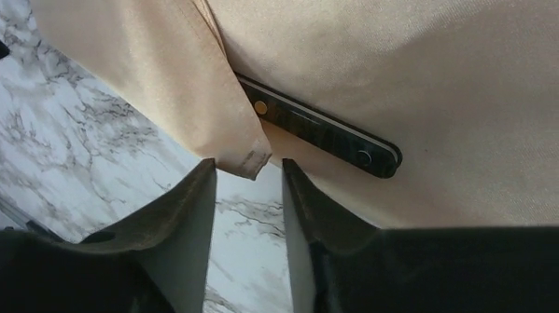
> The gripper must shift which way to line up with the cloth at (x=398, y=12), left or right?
Right
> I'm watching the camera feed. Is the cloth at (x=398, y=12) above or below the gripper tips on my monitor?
Above
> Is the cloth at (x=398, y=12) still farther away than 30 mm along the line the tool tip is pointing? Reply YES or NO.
NO
